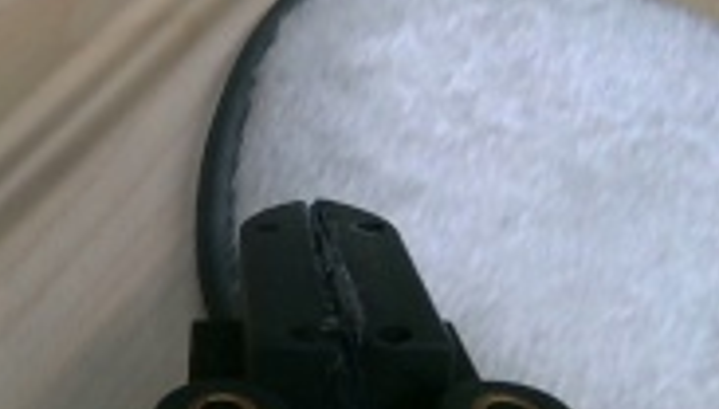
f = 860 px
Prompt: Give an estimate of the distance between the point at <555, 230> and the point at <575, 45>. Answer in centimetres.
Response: 3.5cm

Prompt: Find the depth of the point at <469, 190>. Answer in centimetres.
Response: 14.0cm

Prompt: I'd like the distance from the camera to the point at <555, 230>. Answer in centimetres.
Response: 14.1cm

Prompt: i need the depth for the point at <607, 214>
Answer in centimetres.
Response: 14.4cm

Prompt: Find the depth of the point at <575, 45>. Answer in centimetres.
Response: 15.5cm

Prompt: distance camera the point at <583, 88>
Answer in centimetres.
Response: 15.2cm

